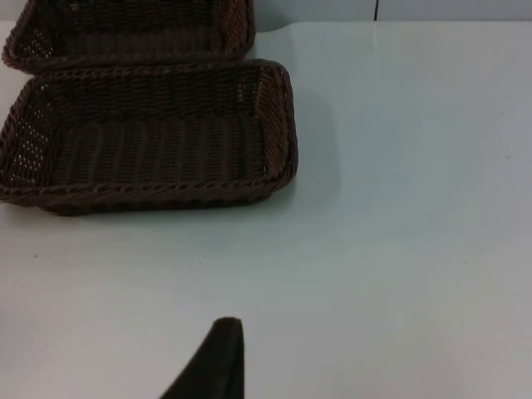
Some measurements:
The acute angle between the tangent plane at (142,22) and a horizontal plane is 77°.
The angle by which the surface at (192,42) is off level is 2°.
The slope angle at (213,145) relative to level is 1°.
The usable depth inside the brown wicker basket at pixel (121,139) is 5.1 cm.
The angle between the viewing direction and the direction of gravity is 42°.
